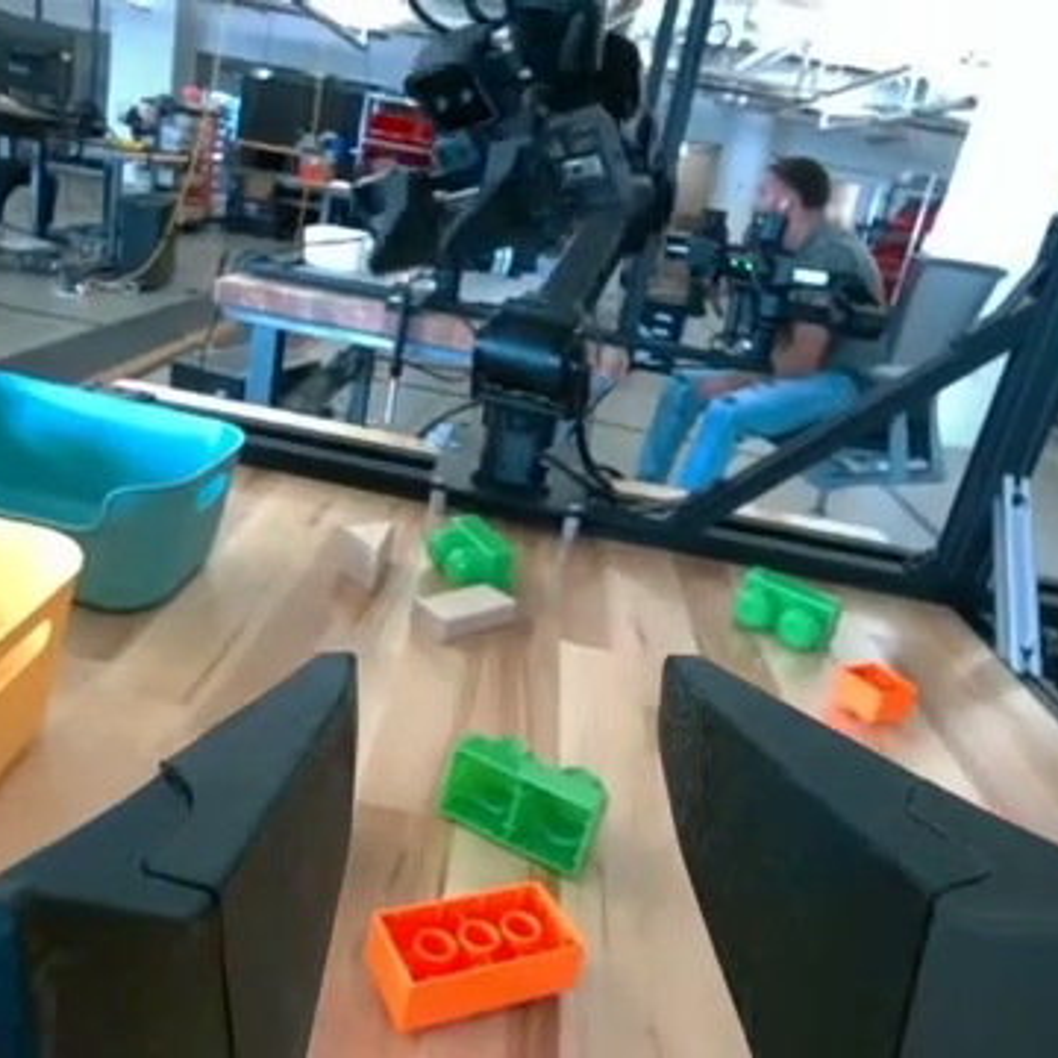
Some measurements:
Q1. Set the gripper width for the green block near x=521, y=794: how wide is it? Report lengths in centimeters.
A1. Looks like 3.9 centimeters.

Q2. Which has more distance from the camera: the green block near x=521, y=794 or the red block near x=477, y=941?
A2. The green block.

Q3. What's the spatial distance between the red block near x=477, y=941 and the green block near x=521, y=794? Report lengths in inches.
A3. The distance is about 3.0 inches.

